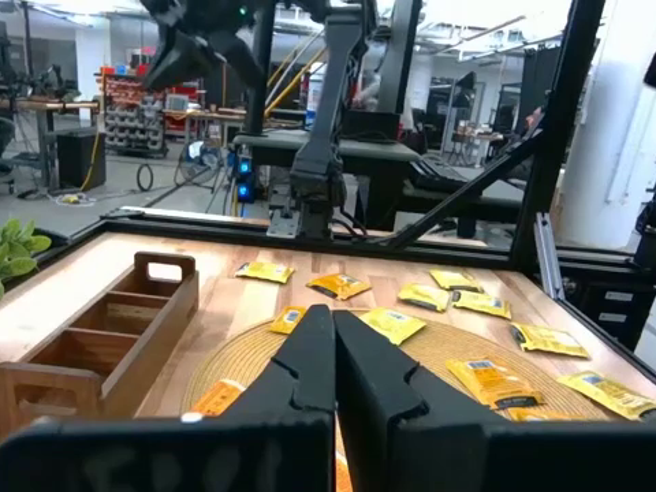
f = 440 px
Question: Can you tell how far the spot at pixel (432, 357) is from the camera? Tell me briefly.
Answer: 50.2 centimeters.

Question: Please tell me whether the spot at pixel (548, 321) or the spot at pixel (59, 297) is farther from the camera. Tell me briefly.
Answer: The spot at pixel (548, 321) is the more distant one.

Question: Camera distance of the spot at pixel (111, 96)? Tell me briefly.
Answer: Around 424.5 centimeters.

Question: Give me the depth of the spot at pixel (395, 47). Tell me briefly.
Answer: Roughly 115.3 centimeters.

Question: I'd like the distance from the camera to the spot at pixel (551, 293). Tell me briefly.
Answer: Depth: 72.1 centimeters.

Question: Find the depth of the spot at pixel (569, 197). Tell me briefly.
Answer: 363.8 centimeters from the camera.

